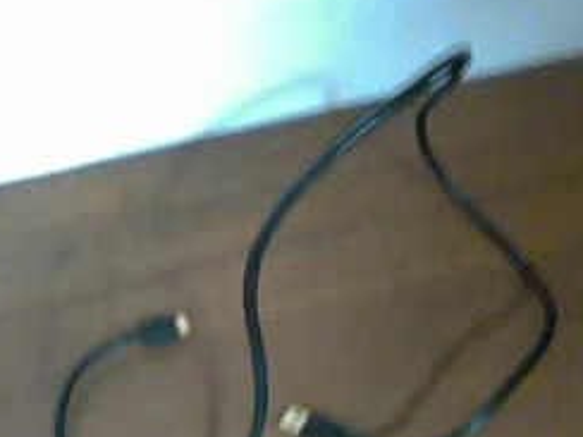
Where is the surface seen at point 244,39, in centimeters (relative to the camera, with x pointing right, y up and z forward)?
(-2.9, 10.6, 47.3)

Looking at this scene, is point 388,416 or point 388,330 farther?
point 388,330

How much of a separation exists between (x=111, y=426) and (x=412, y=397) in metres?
0.159

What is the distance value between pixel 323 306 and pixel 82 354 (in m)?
0.138

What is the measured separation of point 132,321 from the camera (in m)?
0.436

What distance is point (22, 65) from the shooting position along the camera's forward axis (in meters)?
0.441

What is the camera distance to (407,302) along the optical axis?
441 millimetres

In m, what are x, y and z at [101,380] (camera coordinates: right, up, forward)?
(-0.104, -0.089, 0.412)

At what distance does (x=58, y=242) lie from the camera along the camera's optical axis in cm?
47.1

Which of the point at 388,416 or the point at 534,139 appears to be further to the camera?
the point at 534,139

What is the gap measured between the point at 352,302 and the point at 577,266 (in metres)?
0.131

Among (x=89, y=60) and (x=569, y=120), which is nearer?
(x=89, y=60)

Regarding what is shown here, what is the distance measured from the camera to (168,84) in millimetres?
482

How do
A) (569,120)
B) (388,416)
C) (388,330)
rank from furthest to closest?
(569,120) > (388,330) > (388,416)

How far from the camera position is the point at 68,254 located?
466 mm

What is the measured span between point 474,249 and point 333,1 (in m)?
0.168

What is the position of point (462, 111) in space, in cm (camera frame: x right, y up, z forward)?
(11.2, 7.0, 53.3)

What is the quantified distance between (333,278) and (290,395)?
0.078 m

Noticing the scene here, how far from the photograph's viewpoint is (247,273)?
0.454 meters

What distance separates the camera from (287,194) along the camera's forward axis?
48.6 centimetres

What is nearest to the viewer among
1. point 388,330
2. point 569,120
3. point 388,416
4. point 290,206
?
point 388,416

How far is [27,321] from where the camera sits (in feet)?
1.434

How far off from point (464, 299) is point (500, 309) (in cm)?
2.0
